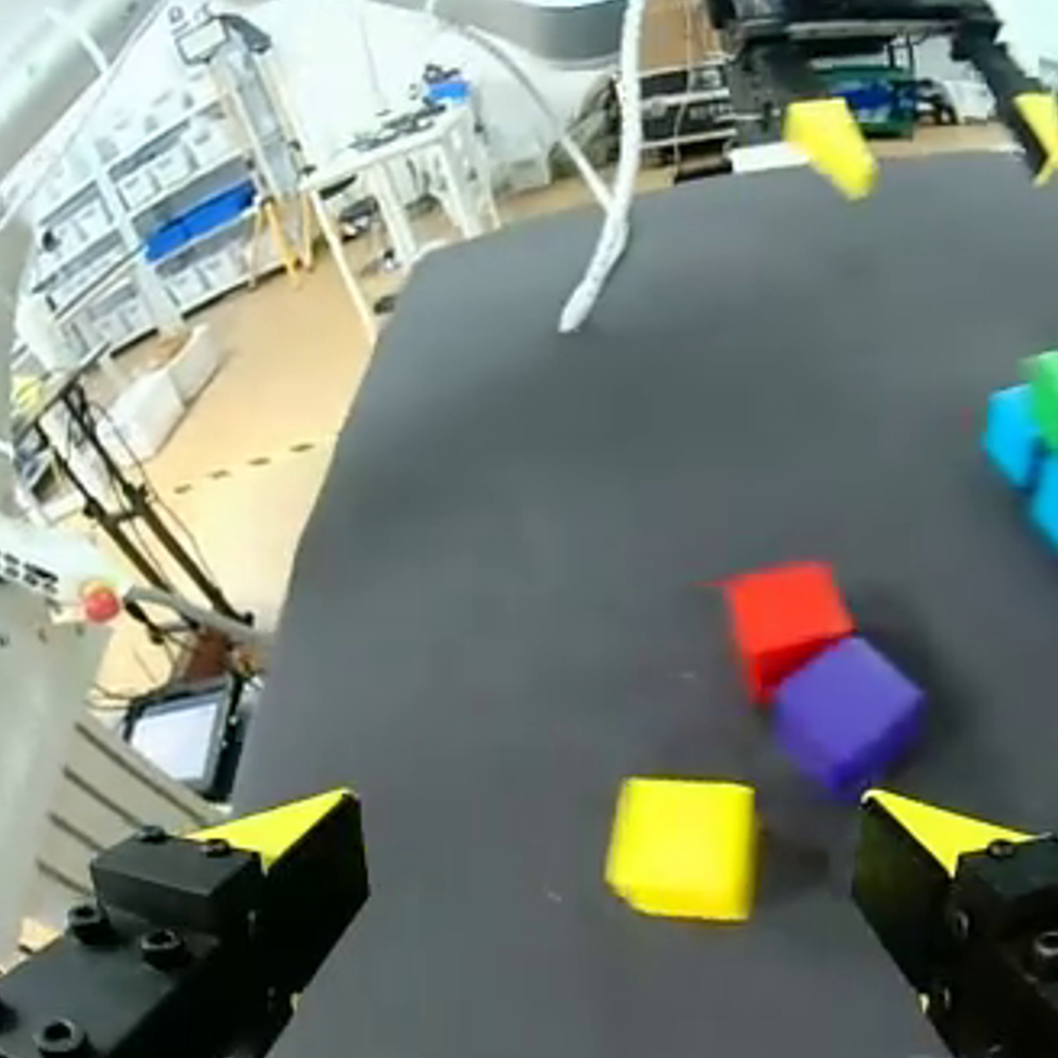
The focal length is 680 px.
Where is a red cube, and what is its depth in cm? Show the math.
Location: (788, 611)
Endpoints: (738, 642), (846, 612)
Size in the image = sqrt((846 - 738)**2 + (642 - 612)**2) = 112 px
Physical size ~ 3.4 cm
Distance from the camera = focal length * physical size / size in the image = 680 * 3.4 / 112 = 20.6 cm
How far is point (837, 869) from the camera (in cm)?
17.1
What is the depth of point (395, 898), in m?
0.190
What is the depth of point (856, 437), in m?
0.294
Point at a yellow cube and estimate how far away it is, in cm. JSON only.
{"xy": [682, 859], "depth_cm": 15.3}
